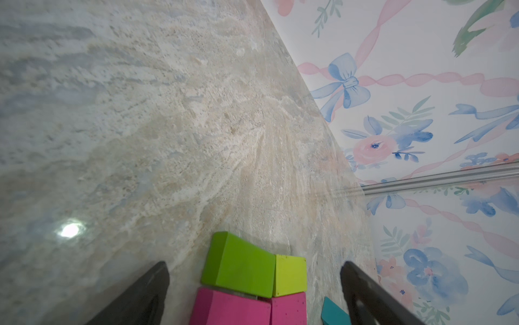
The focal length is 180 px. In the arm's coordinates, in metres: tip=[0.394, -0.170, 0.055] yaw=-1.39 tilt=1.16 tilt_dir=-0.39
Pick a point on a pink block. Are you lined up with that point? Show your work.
Pink block: at (219, 308)
Going straight down, the gripper lands at: (220, 266)
Gap right in the picture ≈ 0.001 m
Gap up in the picture ≈ -0.021 m
Picture right, in the arm's axes = (cos(yaw), sin(yaw)) = (cos(-1.39), sin(-1.39)) = (0.180, -0.984)
Picture up, in the arm's axes = (-sin(yaw), cos(yaw)) = (0.984, 0.180)
Move = gap right × picture right + gap up × picture up = 0.001 × (0.180, -0.984) + (-0.021) × (0.984, 0.180) = (-0.020, -0.005) m
Target = tip + move = (0.394, -0.170) + (-0.020, -0.005) = (0.374, -0.175) m
Distance to move = √((-0.020)² + (-0.005)²) = 0.021 m
Lined up (within 0.02 m)? 0.021 ≥ 0.02, so no
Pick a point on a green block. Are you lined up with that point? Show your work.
Green block: at (238, 269)
Going straight down, the gripper lands at: (220, 266)
Gap right in the picture ≈ 0.016 m
Gap up in the picture ≈ -0.002 m
Picture right, in the arm's axes = (cos(yaw), sin(yaw)) = (cos(-1.39), sin(-1.39)) = (0.180, -0.984)
Picture up, in the arm's axes = (-sin(yaw), cos(yaw)) = (0.984, 0.180)
Move = gap right × picture right + gap up × picture up = 0.016 × (0.180, -0.984) + (-0.002) × (0.984, 0.180) = (0.001, -0.016) m
Target = tip + move = (0.394, -0.170) + (0.001, -0.016) = (0.395, -0.186) m
Distance to move = √(0.001² + (-0.016)²) = 0.016 m
Lined up (within 0.02 m)? 0.016 < 0.02, so yes
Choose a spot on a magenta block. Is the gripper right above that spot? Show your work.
Magenta block: at (289, 306)
Going straight down, the gripper lands at: (220, 266)
Gap right in the picture ≈ 0.081 m
Gap up in the picture ≈ -0.033 m
Picture right, in the arm's axes = (cos(yaw), sin(yaw)) = (cos(-1.39), sin(-1.39)) = (0.180, -0.984)
Picture up, in the arm's axes = (-sin(yaw), cos(yaw)) = (0.984, 0.180)
Move = gap right × picture right + gap up × picture up = 0.081 × (0.180, -0.984) + (-0.033) × (0.984, 0.180) = (-0.018, -0.086) m
Target = tip + move = (0.394, -0.170) + (-0.018, -0.086) = (0.376, -0.256) m
Distance to move = √((-0.018)² + (-0.086)²) = 0.088 m
Lined up (within 0.02 m)? 0.088 ≥ 0.02, so no
